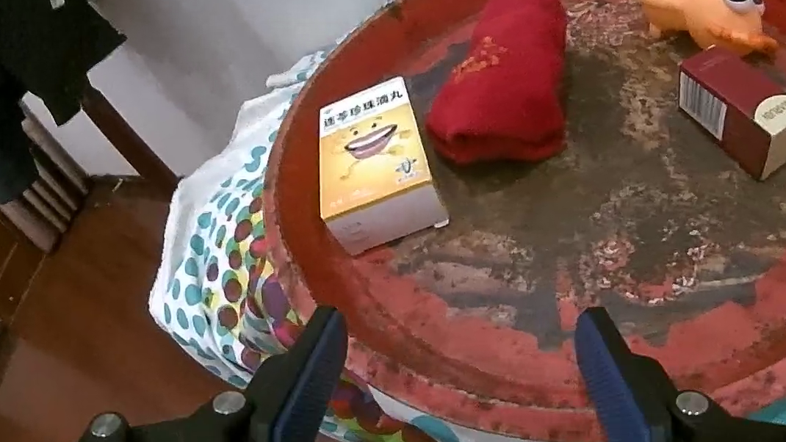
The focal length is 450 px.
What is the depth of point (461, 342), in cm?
16.2
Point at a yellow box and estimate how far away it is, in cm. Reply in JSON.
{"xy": [377, 167], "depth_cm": 19.4}
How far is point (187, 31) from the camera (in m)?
0.761
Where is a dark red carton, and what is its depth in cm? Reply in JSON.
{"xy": [740, 112], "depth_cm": 15.7}
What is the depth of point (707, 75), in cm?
17.4
